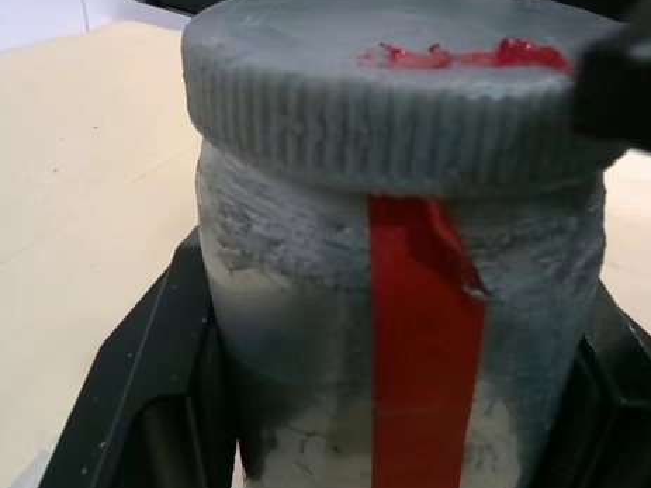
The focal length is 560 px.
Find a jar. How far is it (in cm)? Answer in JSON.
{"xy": [525, 204], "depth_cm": 5.4}
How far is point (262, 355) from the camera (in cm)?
6.1
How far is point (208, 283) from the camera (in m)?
0.066
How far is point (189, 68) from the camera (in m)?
0.058
